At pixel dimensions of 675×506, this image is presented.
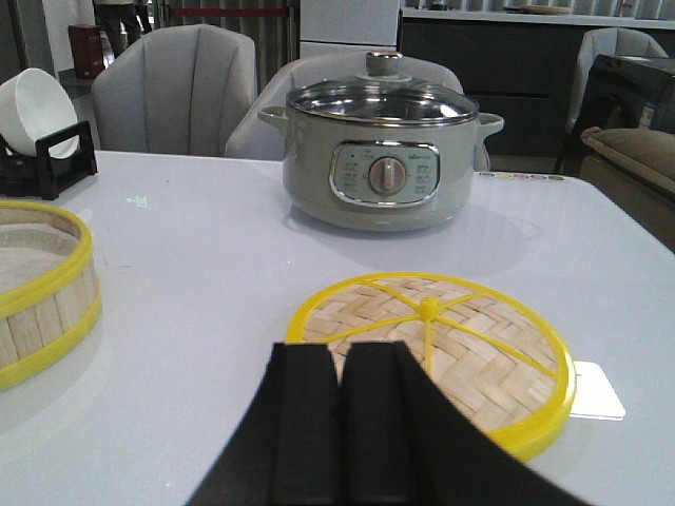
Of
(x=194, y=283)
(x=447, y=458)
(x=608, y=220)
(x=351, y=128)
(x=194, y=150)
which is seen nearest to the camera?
(x=447, y=458)

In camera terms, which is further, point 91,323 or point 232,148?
point 232,148

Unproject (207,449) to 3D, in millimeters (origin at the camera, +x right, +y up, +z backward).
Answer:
(-79, -130, -325)

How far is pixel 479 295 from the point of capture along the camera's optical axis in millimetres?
455

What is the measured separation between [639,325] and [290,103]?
0.427 metres

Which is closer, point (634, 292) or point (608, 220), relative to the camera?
point (634, 292)

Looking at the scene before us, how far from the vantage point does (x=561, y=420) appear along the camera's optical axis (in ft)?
1.108

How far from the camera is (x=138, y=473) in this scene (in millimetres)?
308

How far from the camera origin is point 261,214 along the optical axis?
66.9 cm

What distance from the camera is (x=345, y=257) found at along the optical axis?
1.866ft

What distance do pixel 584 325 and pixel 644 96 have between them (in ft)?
5.037

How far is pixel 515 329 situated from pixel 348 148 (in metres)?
0.259

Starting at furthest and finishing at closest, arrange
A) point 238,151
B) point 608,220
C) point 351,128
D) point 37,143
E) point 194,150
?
point 194,150 → point 238,151 → point 608,220 → point 37,143 → point 351,128

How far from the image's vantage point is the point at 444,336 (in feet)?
1.245

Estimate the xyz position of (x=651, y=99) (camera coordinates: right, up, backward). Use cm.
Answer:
(99.4, 44.3, -164.3)

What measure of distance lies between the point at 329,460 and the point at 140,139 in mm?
1577

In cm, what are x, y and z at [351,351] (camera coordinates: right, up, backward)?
(0.4, -2.4, -11.3)

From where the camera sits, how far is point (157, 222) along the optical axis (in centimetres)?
63.3

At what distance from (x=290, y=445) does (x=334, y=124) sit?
504 millimetres

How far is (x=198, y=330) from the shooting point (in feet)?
1.436

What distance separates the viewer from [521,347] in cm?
38.8

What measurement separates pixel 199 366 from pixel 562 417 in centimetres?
25.7

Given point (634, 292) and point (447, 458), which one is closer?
point (447, 458)
